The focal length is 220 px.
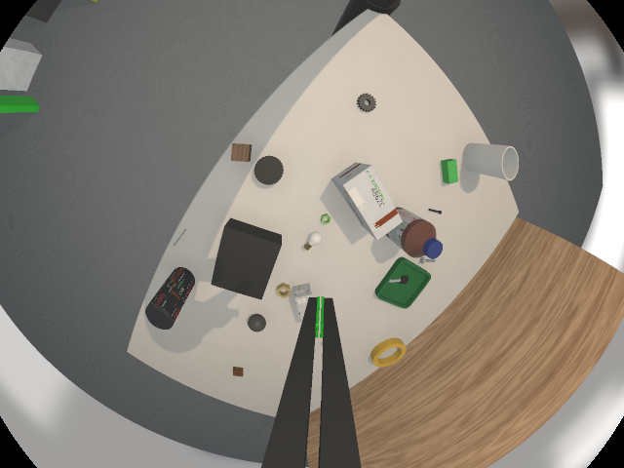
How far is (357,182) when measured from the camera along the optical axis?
30.9 cm

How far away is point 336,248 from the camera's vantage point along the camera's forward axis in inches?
16.83

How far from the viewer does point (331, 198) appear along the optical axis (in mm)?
392

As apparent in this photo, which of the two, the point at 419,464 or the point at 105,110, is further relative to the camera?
the point at 105,110

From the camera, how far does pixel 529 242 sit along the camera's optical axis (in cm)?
44.5

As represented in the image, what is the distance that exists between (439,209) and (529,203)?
194.1 centimetres

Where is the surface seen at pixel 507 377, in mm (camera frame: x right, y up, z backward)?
(467, -343, -310)

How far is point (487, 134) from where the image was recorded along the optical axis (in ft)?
3.540

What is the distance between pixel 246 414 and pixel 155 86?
286.7cm

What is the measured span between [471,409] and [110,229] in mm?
1796

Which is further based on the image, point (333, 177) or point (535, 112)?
point (535, 112)

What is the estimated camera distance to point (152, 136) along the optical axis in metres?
0.863

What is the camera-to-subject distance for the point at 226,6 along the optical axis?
2.175 feet

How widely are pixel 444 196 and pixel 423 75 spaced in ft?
0.844

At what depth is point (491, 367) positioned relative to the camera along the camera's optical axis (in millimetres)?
364

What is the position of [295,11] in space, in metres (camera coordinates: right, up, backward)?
(-0.081, 1.120, -0.731)

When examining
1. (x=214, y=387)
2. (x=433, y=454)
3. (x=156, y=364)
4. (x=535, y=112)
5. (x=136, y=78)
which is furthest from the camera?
(x=535, y=112)
